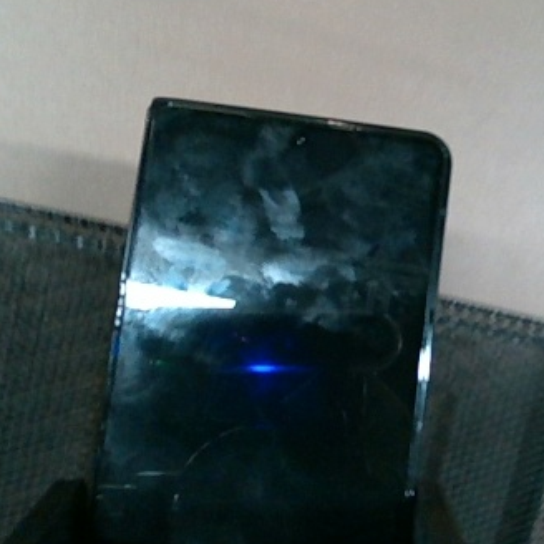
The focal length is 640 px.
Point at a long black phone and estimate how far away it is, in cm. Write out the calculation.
Location: (269, 357)
Endpoints: (111, 374), (422, 412)
Span in the image = √((422 − 111)² + (412 − 374)²) = 313 px
Actual span ≈ 6.8 cm
Distance = focal length × actual span ÷ span in the image = 640 × 6.8 ÷ 313 = 13.9 cm
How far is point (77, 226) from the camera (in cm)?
23.2
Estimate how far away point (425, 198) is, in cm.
14.2
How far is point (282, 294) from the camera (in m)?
0.14
